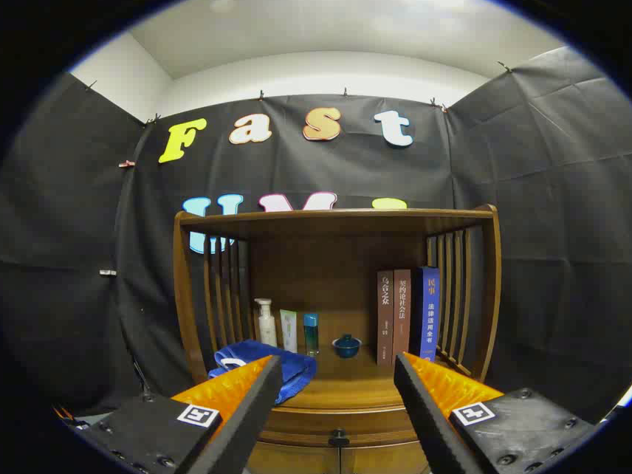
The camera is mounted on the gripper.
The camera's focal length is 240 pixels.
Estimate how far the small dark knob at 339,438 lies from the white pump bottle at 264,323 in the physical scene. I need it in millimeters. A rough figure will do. 373 mm
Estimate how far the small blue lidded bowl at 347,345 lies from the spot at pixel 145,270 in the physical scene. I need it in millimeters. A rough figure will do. 1117 mm
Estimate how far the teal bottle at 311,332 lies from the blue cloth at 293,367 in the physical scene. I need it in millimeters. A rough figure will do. 169 mm
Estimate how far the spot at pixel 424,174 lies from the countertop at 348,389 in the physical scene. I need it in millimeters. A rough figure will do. 1106 mm
